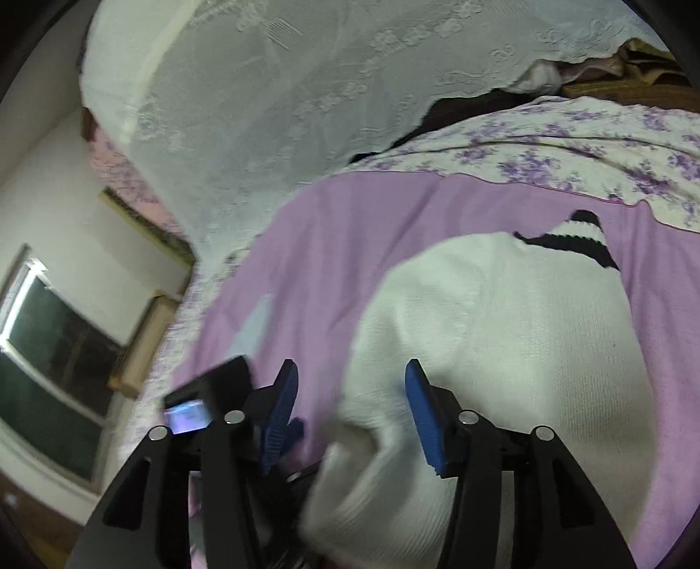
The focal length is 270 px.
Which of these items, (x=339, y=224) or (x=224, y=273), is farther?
(x=224, y=273)

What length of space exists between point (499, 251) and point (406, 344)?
0.307ft

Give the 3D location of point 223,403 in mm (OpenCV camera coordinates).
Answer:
(-58, 47, 105)

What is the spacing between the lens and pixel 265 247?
59.4 cm

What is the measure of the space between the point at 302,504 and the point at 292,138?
0.657m

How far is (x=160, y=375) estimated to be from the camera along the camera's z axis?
2.165 ft

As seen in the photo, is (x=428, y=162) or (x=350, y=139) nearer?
(x=428, y=162)

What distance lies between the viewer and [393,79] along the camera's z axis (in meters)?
0.383

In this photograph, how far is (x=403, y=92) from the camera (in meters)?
0.401

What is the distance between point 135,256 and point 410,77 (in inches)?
63.45

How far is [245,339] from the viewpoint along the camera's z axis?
0.408m

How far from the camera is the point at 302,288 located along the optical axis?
378 mm

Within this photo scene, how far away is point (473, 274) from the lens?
0.176 m

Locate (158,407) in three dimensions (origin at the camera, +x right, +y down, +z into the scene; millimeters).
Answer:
(-525, 296, 545)

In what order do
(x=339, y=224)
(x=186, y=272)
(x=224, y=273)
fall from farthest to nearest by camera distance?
(x=186, y=272) > (x=224, y=273) > (x=339, y=224)

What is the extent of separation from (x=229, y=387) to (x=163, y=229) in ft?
5.080

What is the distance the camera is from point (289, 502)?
0.105 metres

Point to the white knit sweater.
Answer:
(503, 350)
